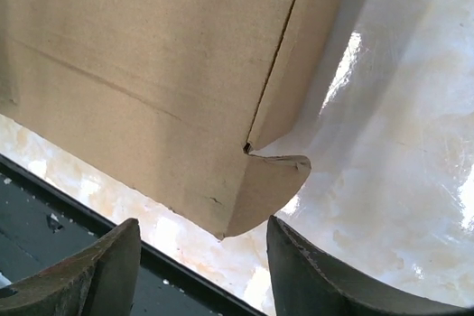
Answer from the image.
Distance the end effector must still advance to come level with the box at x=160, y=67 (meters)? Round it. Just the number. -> 0.05
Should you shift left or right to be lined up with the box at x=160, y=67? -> left
